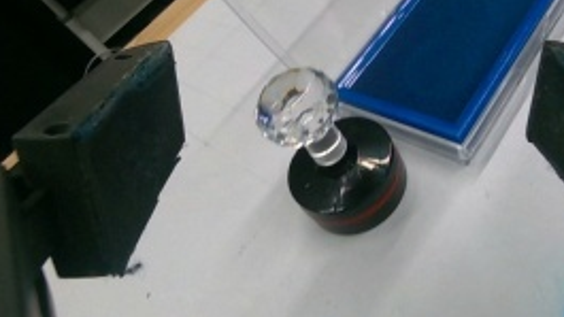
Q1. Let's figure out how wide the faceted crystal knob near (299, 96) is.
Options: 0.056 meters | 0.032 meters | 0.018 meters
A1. 0.032 meters

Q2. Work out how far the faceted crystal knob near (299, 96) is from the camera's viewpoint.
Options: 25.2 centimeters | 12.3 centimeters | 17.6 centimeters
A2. 17.6 centimeters

